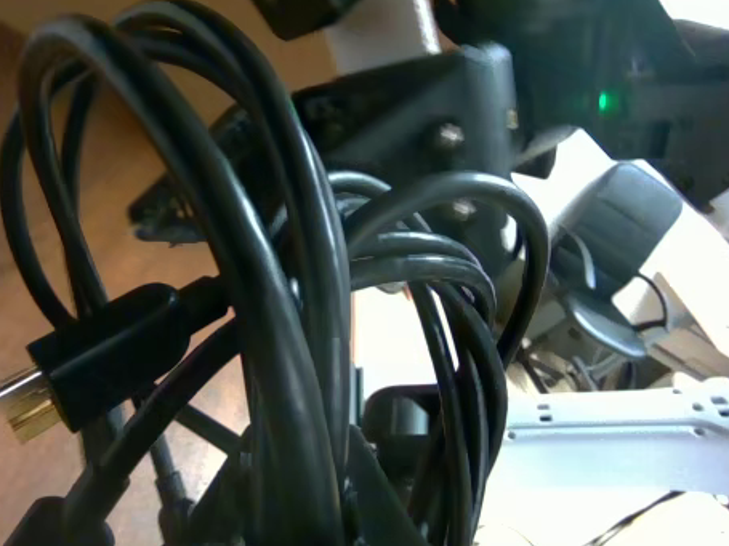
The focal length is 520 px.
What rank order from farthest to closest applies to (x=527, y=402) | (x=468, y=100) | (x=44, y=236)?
(x=44, y=236) > (x=527, y=402) > (x=468, y=100)

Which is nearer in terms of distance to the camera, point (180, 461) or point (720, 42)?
point (720, 42)

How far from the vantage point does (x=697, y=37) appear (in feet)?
0.73

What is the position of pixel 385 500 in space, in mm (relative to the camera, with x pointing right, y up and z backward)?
(3, -29, -67)

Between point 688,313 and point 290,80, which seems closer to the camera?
point 290,80

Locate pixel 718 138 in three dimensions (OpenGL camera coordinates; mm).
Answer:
(146, 56, -230)

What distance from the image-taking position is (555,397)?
382 mm

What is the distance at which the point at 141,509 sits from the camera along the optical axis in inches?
14.87

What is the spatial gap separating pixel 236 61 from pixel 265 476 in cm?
6.8

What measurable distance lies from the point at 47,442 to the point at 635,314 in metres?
3.04

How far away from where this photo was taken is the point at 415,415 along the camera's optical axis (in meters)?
0.38

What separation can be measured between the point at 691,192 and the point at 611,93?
0.06 metres

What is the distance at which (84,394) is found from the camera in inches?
3.73

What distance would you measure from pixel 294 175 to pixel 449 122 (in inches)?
3.22

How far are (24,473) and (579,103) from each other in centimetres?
41.0

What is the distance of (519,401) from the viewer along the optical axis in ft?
1.26

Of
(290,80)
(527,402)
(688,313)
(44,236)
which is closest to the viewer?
(527,402)

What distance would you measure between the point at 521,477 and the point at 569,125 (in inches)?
9.58

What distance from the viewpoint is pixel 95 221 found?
1.817ft

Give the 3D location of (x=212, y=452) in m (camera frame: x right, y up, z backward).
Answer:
(-0.134, -0.158, -0.448)

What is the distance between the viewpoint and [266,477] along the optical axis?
7.0 centimetres

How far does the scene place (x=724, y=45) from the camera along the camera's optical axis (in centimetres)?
21.8

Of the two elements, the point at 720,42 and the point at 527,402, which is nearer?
the point at 720,42
